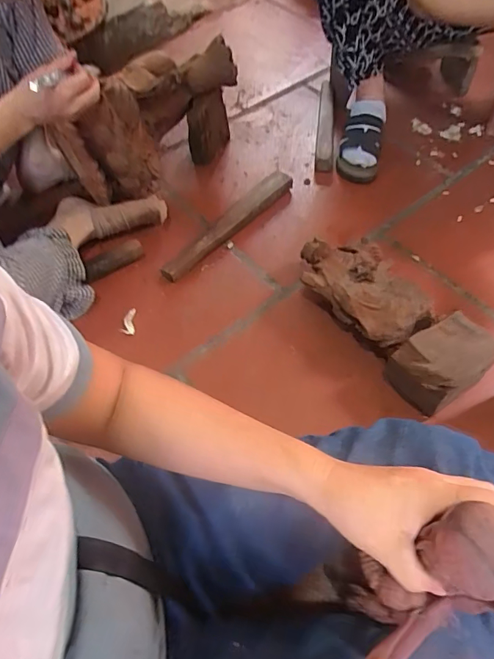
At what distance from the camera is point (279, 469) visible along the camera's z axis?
317mm

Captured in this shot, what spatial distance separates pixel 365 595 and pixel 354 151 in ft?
3.026

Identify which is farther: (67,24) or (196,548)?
(67,24)

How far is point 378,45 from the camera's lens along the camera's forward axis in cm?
94.1

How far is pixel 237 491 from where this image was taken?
43.9 centimetres

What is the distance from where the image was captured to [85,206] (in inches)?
35.84

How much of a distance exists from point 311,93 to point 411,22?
0.310 meters

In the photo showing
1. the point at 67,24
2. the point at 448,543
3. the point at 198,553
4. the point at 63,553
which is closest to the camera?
the point at 448,543

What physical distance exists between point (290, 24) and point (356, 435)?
4.682 ft

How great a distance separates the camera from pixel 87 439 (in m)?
0.379

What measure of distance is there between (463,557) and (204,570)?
27.2 centimetres

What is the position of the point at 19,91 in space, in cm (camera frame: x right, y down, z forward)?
(-31.6, -32.6, 68.2)

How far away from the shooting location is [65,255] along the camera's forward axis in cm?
84.4

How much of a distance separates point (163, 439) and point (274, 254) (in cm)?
64.2

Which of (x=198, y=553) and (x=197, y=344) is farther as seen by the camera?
(x=197, y=344)

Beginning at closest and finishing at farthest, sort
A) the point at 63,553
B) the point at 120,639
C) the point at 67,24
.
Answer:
the point at 63,553
the point at 120,639
the point at 67,24

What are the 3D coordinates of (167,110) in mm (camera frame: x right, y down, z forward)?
(-159, -436, 972)

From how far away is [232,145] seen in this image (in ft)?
3.736

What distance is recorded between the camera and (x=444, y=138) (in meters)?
1.086

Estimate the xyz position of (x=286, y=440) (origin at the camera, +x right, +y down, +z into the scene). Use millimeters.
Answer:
(32, 88, 334)

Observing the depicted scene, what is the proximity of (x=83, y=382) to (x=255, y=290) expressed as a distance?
0.576 metres

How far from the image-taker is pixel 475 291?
2.904 feet

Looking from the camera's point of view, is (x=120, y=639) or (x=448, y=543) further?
(x=120, y=639)
